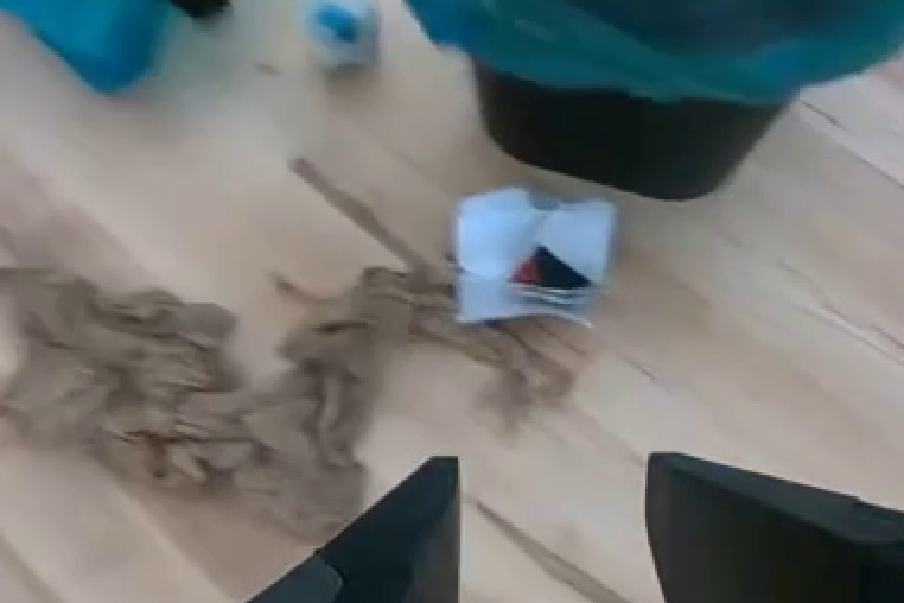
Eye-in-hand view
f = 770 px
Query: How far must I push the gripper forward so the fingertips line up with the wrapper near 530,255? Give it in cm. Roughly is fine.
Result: 28 centimeters
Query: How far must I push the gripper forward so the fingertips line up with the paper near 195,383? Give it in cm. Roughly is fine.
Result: 22 centimeters
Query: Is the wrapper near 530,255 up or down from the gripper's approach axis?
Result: down
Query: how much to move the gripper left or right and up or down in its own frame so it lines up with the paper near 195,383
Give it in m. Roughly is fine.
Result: left: 0.14 meters / down: 0.08 meters
